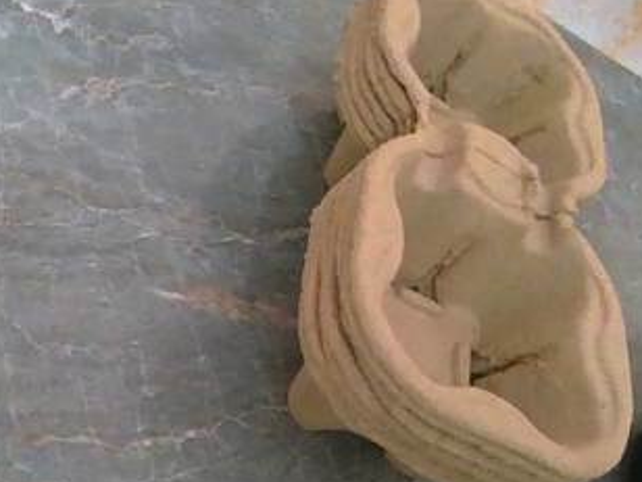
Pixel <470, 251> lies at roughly 0.293 m from the camera.
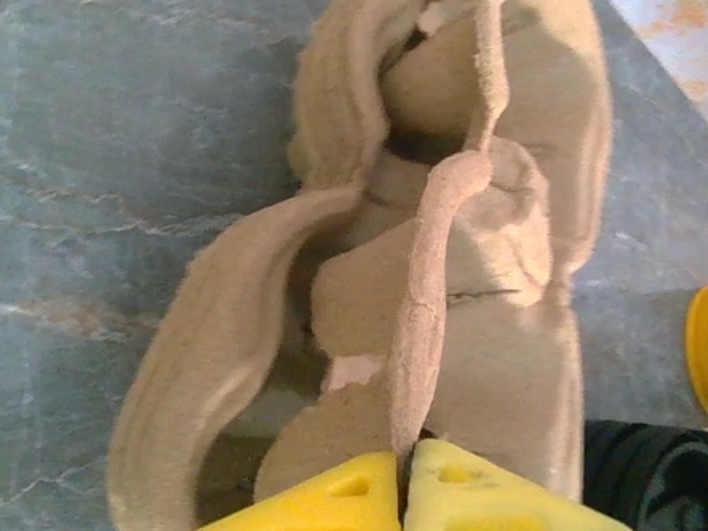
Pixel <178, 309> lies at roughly 0.146 m from the camera.
